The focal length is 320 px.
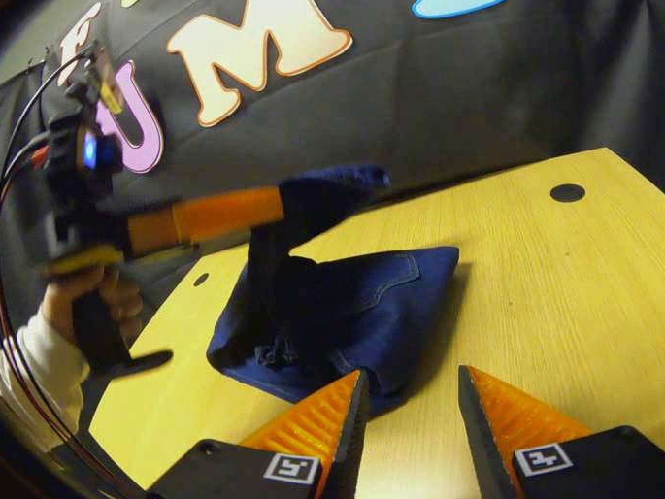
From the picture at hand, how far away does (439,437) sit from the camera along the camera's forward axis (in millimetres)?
212

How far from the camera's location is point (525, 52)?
354 millimetres

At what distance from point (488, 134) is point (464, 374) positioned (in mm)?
520

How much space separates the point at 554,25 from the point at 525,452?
25.63 inches

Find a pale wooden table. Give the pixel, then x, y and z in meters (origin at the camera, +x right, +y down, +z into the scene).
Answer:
(612,293), at (0.275, 0.055, 0.215)

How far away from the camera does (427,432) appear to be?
222mm

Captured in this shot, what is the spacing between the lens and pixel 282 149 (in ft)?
2.005

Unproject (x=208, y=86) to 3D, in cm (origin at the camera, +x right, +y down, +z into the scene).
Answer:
(-29.6, -38.3, 54.8)

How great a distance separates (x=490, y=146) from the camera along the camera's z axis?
0.494 meters

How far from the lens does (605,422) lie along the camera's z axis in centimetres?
13.1

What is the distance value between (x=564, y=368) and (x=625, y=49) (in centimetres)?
66.2

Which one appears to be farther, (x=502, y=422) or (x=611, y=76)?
(x=611, y=76)

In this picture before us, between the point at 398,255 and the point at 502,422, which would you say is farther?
the point at 398,255

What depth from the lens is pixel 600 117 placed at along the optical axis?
37.4cm

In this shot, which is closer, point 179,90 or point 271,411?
point 271,411

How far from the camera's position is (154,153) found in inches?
26.86

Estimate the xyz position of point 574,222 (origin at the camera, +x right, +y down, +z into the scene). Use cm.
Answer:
(31.8, -4.0, 32.0)

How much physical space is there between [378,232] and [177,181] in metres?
0.552

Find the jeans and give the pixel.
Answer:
(359, 311)
